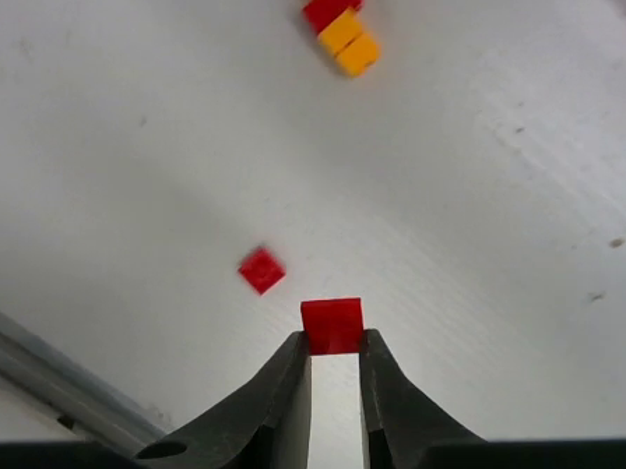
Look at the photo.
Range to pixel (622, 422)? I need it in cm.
about 26.3 cm

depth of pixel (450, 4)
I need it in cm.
about 22.9 cm

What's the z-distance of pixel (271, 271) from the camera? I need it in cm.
about 25.5 cm

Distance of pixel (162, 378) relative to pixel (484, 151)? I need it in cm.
about 18.5 cm

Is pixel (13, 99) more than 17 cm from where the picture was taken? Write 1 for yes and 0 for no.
1

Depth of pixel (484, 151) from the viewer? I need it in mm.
about 240 mm

